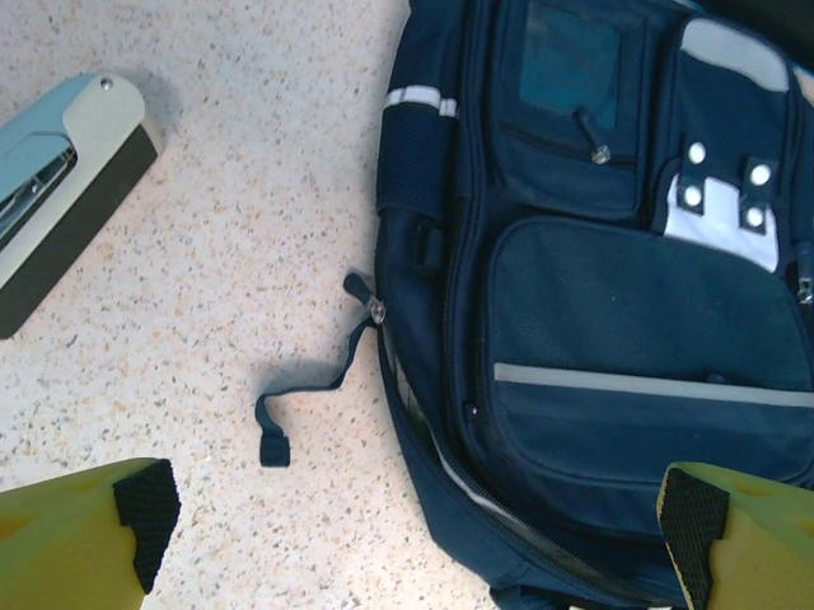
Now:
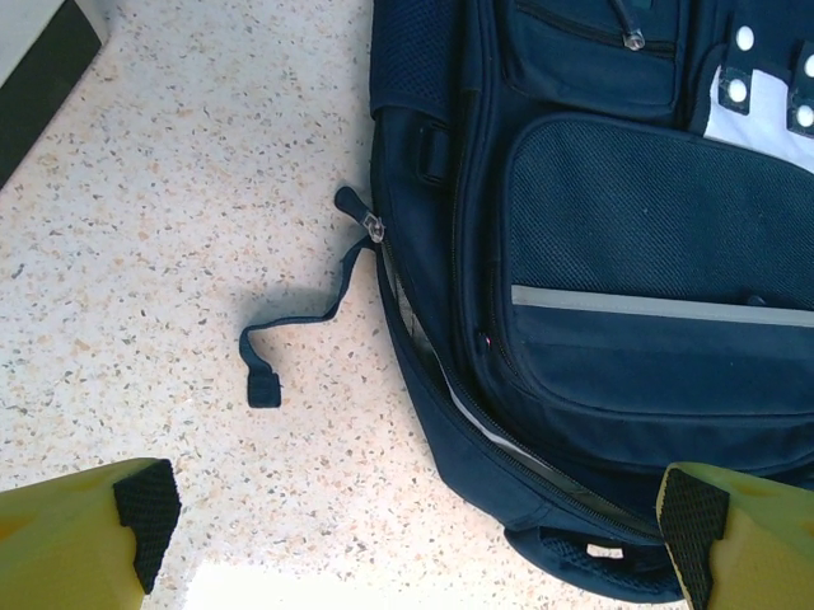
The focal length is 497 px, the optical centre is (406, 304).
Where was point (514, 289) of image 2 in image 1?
[496, 366]
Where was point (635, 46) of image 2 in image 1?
[601, 160]
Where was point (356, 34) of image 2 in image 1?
[367, 145]
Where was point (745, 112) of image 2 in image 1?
[701, 214]
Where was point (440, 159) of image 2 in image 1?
[435, 252]
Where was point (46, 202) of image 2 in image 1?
[100, 283]
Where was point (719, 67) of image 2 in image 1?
[675, 177]
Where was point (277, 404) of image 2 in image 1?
[286, 464]
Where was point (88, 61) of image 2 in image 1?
[145, 168]
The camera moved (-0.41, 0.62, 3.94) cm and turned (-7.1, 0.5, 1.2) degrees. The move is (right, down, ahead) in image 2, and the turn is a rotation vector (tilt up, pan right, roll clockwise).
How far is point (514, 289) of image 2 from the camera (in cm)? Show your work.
Same point in image 1: (496, 366)
Lens distortion: small
Corrected for the turn = (496, 366) rotated by (7.1, -0.5, -1.2) degrees = (491, 302)
Parallax in x = 491 - 514 = -23 px
Pixels from centre = 491 - 406 = 85 px
Depth = (focal length * move right - pixels from centre * move ahead) / parallax = (497 * (-0.41) - 85 * 3.94) / (-23) = (-203.77 - 334.9) / (-23) = -538.67 / (-23) = 23.4 cm
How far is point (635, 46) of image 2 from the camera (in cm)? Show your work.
Same point in image 1: (601, 160)
Lens distortion: small
Corrected for the turn = (601, 160) rotated by (7.1, -0.5, -1.2) degrees = (601, 87)
Parallax in y = 87 - 46 = 41 px
Pixels from centre = 87 - 304 = -217 px
Depth = (focal length * move down - pixels from centre * move ahead) / parallax = (497 * 0.62 - (-217) * 3.94) / 41 = (308.14 - (-854.98)) / 41 = 1163.12 / 41 = 28.4 cm
